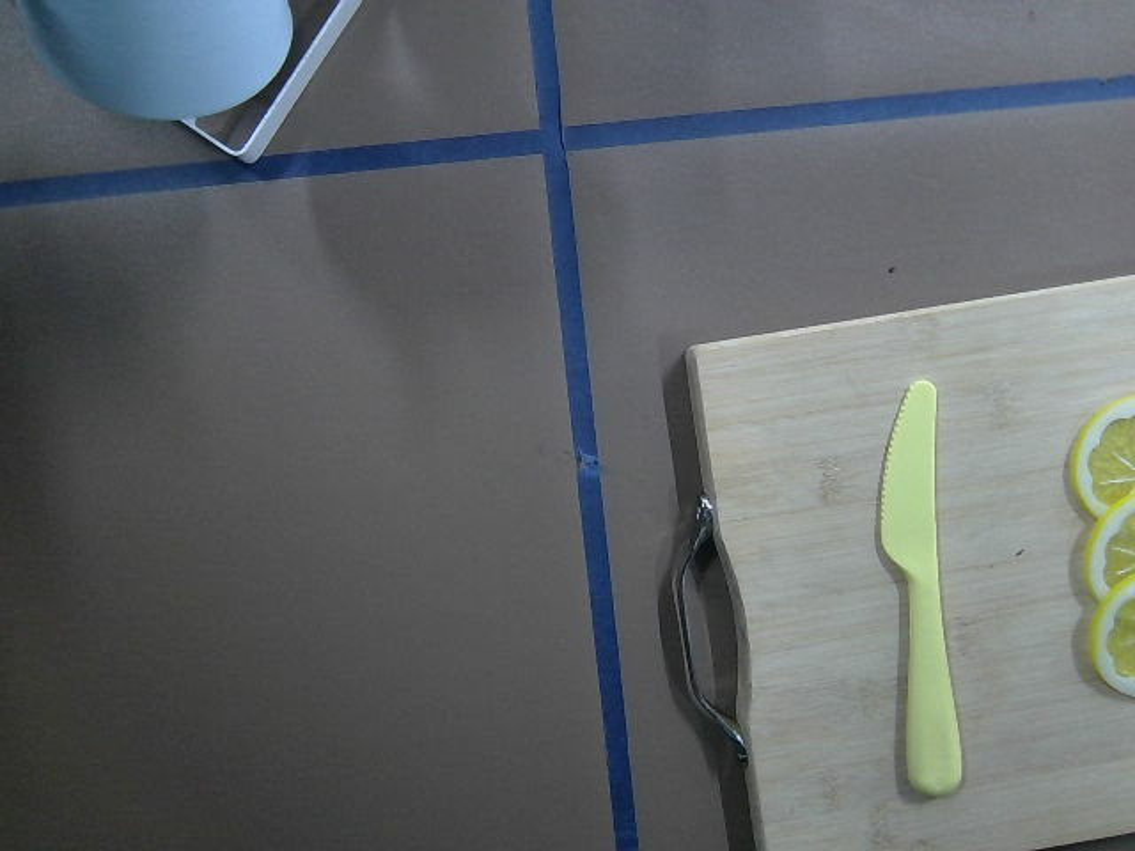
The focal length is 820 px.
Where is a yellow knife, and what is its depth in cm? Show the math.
Location: (908, 523)
Edges: (903, 399), (931, 795)
Size in the image = sqrt((931 - 903)^2 + (795 - 399)^2) = 397 px
Physical size: about 16.9 cm
Depth = focal length * physical size / size in the image = 820 * 16.9 / 397 = 34.9 cm
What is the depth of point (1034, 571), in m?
0.347
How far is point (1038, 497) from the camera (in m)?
0.345
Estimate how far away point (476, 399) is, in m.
0.345
